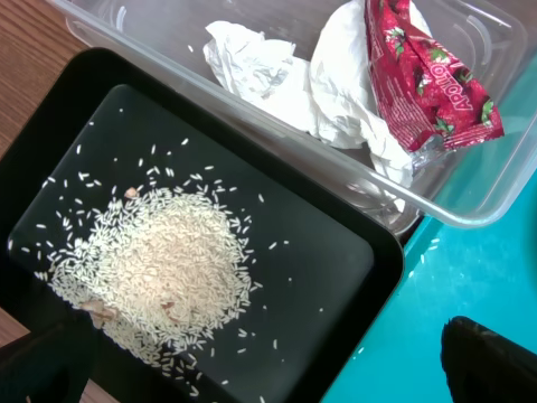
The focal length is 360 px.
Input: What move in the gripper's own frame would carry the fingertips to the red snack wrapper? In cm, please.
Output: right by 9.5cm, then up by 3.3cm, then forward by 14.3cm
